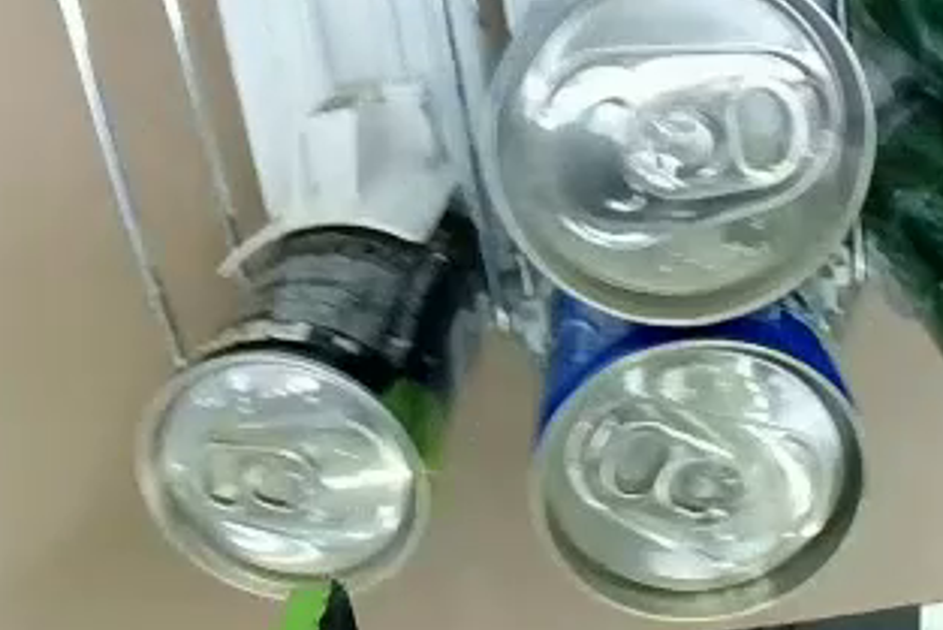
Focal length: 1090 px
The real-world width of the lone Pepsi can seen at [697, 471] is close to 2 inches.
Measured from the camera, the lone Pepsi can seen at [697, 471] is 6 inches away.
